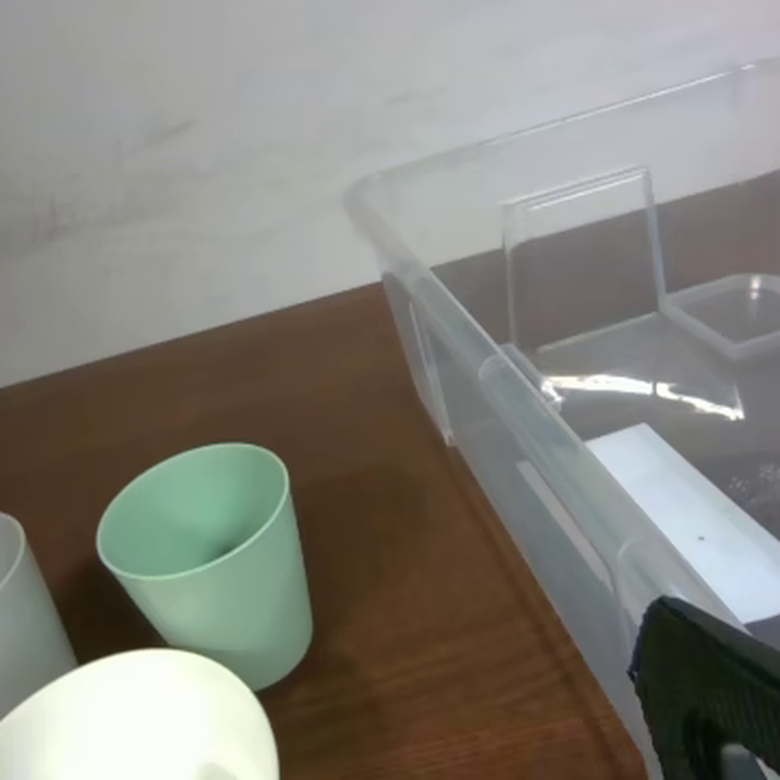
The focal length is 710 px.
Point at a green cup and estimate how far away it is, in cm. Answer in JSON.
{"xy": [198, 527], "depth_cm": 31.6}
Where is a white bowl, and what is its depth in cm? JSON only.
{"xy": [148, 716], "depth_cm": 26.7}
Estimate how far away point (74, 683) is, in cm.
26.4
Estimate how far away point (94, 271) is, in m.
0.60
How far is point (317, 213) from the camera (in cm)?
59.7
